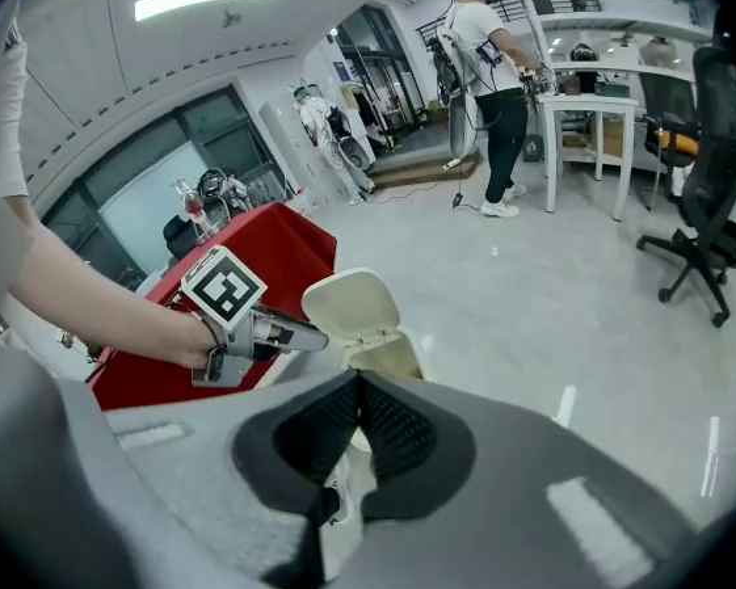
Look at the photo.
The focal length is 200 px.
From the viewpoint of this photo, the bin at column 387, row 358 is 0.54 m away.
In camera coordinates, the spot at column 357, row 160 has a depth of 2.27 m.
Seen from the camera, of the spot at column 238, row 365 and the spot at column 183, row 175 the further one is the spot at column 183, row 175.
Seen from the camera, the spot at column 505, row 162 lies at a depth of 1.03 m.
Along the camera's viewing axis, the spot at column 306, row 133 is 2.21 m out.
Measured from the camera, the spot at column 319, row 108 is 1.75 m away.
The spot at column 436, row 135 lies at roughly 3.35 m from the camera.
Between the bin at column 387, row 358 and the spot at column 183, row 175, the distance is 3.42 m.
